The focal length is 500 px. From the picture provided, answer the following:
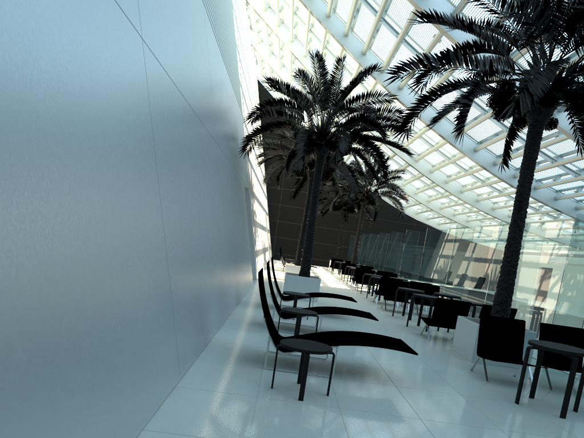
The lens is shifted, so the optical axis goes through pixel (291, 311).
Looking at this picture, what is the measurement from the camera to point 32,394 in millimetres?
2232

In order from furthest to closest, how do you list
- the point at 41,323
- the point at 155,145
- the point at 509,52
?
the point at 509,52
the point at 155,145
the point at 41,323

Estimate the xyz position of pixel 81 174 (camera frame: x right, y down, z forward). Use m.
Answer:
(-1.26, -0.82, 2.98)

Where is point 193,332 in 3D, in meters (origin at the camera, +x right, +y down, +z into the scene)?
(-1.17, 0.25, 5.94)

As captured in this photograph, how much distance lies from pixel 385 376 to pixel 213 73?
709 centimetres

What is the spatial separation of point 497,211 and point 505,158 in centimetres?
1709

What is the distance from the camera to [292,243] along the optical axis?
38.6 metres

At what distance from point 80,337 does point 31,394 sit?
0.61 m

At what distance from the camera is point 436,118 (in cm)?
1024

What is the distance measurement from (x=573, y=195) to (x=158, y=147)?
18.3 m

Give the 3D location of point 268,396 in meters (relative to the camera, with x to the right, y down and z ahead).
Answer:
(-0.23, 0.85, 4.97)

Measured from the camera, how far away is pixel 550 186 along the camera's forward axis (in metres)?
18.8

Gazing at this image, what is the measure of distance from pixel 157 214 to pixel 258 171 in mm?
23054

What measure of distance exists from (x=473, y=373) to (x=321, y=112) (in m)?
9.16

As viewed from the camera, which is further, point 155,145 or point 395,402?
point 395,402

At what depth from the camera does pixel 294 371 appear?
5987mm

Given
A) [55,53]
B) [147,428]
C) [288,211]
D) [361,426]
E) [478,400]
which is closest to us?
[55,53]

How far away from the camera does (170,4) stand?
6087 millimetres

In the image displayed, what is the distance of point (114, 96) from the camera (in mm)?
3707

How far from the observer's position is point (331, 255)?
38.8 m

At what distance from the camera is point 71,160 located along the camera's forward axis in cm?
284

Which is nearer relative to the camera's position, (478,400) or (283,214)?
(478,400)

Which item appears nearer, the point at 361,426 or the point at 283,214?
the point at 361,426
